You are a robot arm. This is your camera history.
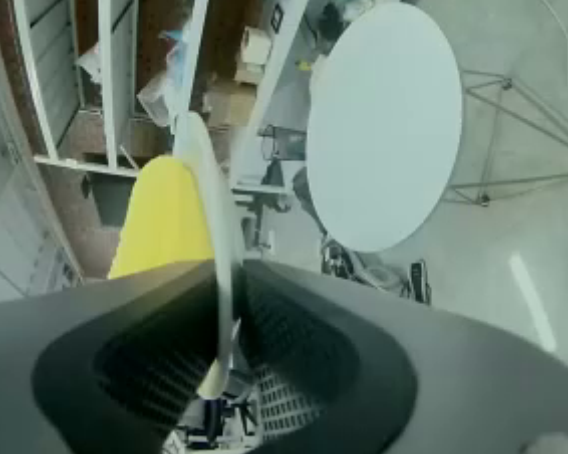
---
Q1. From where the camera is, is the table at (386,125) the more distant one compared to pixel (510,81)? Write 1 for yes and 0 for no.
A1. 0

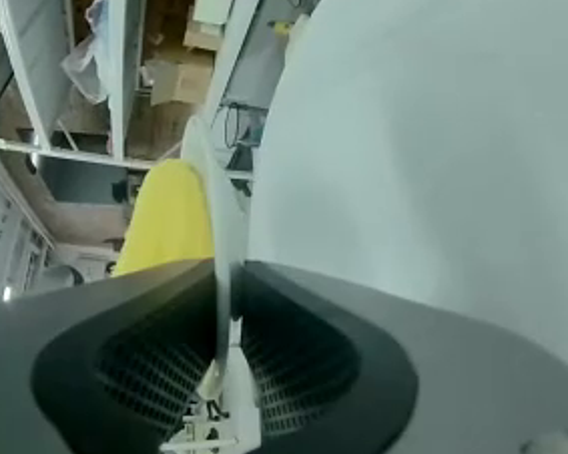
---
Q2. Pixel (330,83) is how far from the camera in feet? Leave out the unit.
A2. 0.8

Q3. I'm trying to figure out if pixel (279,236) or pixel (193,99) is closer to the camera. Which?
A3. pixel (279,236)

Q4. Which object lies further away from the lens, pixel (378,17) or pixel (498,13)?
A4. pixel (378,17)

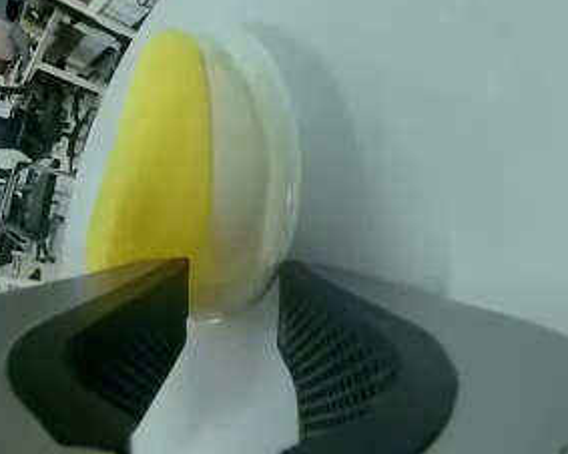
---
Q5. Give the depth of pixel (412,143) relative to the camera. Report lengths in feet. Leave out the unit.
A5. 0.3

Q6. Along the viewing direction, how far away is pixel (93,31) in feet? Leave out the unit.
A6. 5.6

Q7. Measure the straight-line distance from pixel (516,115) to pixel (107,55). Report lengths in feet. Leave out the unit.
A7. 10.8

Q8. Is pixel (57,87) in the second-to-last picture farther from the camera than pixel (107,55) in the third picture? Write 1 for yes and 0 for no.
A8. 0

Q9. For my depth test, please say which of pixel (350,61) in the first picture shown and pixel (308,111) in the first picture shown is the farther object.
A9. pixel (308,111) in the first picture shown

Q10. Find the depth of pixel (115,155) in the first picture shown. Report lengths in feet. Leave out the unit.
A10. 5.5

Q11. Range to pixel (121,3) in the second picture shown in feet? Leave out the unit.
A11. 2.1

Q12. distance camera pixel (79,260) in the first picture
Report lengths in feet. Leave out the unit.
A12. 15.0

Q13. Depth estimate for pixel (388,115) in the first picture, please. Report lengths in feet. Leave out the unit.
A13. 1.7

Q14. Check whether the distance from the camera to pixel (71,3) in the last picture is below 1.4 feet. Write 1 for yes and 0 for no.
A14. 0

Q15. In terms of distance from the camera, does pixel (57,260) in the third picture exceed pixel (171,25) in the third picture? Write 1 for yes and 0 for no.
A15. 1

